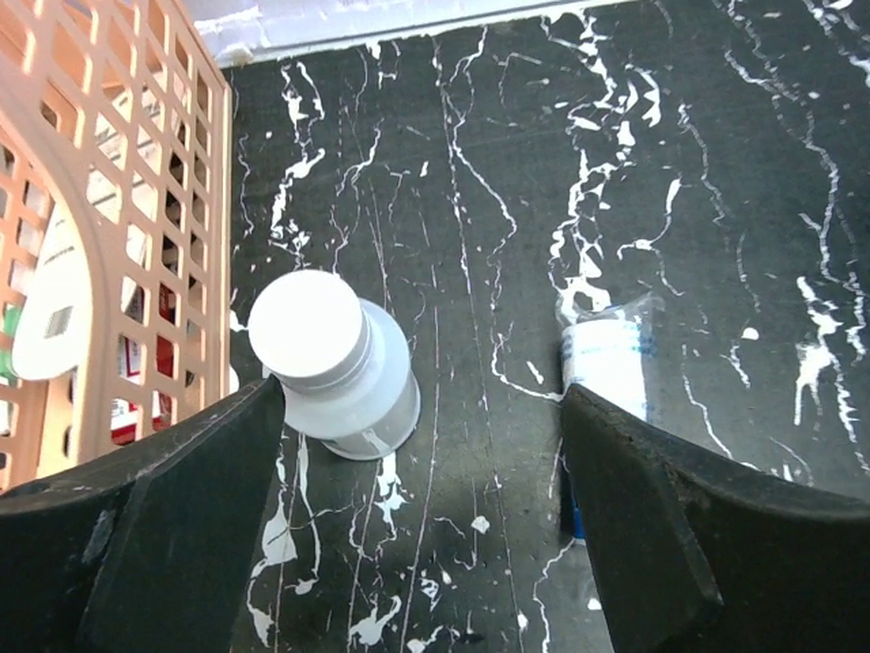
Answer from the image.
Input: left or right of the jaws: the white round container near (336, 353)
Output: Left, no doubt.
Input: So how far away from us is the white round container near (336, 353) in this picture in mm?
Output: Close to 130 millimeters.
